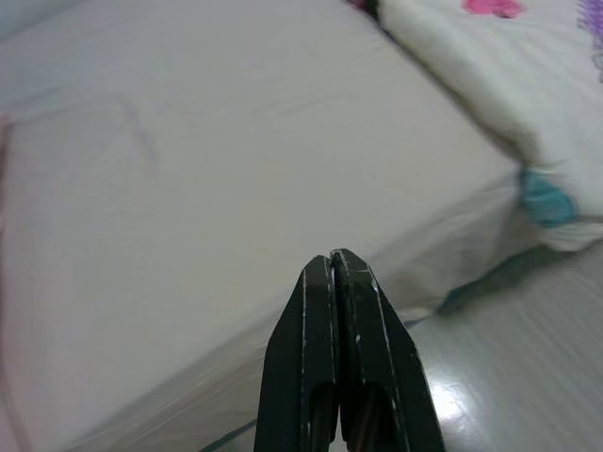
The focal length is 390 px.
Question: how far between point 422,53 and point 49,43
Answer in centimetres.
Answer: 84.0 cm

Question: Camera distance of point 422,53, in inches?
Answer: 22.6 in

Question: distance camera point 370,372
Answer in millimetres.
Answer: 66 mm

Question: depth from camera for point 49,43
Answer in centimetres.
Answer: 88.8 cm

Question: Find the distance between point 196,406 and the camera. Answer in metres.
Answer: 0.490 m

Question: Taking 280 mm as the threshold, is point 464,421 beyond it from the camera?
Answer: yes

